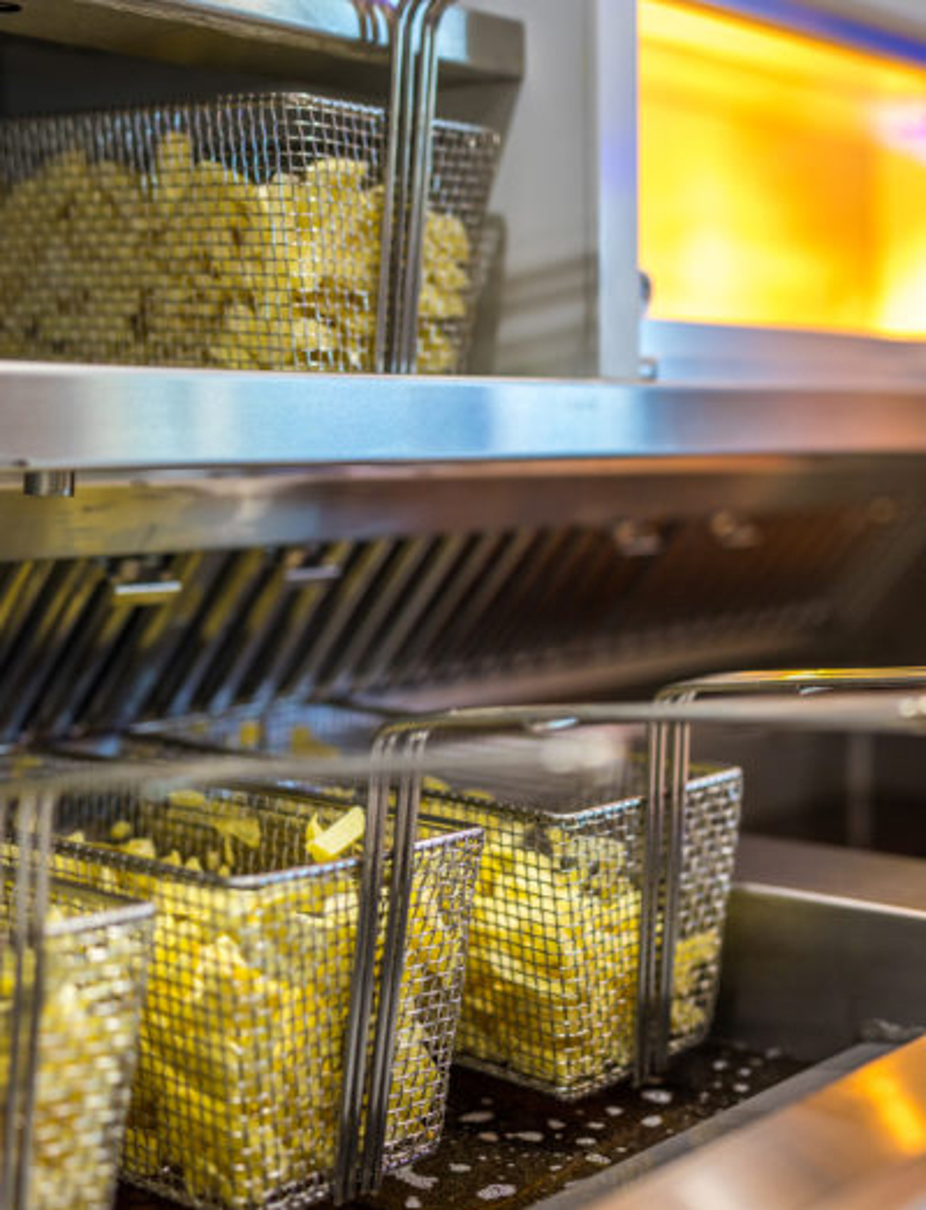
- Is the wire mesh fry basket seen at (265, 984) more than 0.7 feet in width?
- nope
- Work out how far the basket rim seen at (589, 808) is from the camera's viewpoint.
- 4.6 feet from the camera.
